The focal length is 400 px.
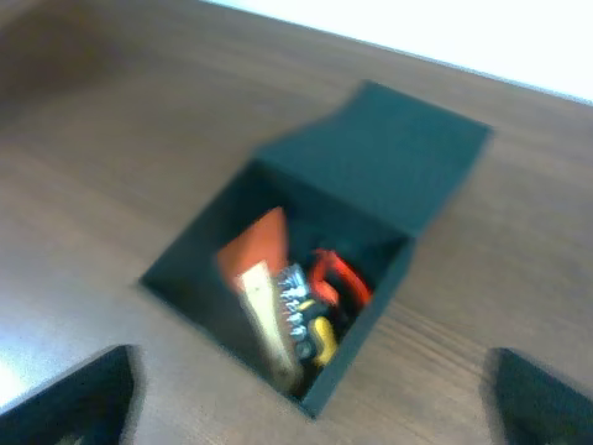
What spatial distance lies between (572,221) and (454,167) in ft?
0.477

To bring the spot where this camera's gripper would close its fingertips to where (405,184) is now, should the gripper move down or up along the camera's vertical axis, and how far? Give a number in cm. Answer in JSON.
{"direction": "up", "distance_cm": 7.6}

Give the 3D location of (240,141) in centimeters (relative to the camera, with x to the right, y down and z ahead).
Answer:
(-7.8, -11.3, 56.5)

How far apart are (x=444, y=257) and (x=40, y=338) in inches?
17.97

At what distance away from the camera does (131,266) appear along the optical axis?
0.484m

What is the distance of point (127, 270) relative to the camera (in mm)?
482

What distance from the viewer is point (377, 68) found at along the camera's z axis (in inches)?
23.95

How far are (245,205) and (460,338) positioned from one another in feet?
0.885

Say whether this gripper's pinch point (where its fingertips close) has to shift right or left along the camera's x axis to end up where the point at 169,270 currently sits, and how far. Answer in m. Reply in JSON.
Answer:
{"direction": "left", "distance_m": 0.132}

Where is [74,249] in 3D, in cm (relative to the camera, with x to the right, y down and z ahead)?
(-27.5, 3.3, 50.8)

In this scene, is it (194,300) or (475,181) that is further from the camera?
(475,181)

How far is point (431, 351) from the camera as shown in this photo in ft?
1.279

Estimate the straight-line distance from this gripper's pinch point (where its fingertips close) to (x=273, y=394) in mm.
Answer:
324

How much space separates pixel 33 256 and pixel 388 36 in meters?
0.589

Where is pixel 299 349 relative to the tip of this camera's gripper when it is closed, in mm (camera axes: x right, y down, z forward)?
(0, 87, 290)

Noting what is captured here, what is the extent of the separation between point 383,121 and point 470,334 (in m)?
0.302

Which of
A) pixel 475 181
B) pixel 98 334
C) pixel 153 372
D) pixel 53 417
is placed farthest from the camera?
pixel 475 181

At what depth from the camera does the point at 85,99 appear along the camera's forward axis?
25.70 inches

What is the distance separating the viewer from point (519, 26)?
0.507m

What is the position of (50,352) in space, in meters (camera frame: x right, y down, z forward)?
(-0.266, 0.141, 0.442)

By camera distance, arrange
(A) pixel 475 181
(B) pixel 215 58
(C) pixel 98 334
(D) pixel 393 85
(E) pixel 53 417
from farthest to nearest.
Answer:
(B) pixel 215 58 > (D) pixel 393 85 > (A) pixel 475 181 > (C) pixel 98 334 > (E) pixel 53 417

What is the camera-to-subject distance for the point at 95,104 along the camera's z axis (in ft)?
2.109

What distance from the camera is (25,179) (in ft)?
1.899

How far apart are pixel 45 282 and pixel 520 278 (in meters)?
0.544

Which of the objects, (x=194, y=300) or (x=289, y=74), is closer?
(x=194, y=300)

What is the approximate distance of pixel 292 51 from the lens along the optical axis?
0.653m

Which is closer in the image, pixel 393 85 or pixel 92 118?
pixel 393 85
